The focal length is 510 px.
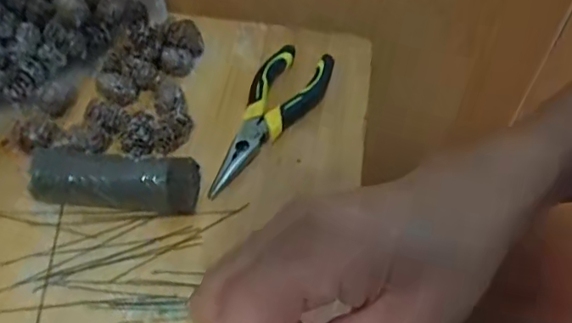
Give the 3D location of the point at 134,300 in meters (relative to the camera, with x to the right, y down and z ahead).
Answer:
(-0.088, 0.080, 0.295)

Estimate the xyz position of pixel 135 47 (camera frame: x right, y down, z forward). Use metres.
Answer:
(-0.120, -0.091, 0.404)

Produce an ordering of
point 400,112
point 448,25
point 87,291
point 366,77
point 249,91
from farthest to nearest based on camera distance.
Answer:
point 400,112
point 448,25
point 366,77
point 249,91
point 87,291

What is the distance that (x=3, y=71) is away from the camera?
379 mm

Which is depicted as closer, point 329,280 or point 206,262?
point 329,280

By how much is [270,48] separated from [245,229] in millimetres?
200

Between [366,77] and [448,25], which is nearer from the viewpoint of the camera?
[366,77]

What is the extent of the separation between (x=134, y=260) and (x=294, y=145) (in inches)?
5.41

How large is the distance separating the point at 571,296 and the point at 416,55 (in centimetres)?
55.6

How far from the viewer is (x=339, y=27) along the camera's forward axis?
71.6 centimetres

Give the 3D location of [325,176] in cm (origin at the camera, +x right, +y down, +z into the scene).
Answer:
(2.8, 1.0, 35.7)

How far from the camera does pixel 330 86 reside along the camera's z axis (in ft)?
1.345

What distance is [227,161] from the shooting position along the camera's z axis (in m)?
0.353

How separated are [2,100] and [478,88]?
2.237 ft

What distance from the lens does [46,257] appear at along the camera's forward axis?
310mm

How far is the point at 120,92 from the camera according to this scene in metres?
0.385

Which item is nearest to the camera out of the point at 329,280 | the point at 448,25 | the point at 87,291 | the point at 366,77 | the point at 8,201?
the point at 329,280

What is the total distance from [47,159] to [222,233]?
0.123m

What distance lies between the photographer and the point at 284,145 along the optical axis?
1.227 ft

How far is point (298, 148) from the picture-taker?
14.68 inches

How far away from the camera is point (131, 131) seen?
1.173ft

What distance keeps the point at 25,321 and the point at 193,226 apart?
107 mm

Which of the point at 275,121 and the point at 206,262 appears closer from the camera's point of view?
the point at 206,262
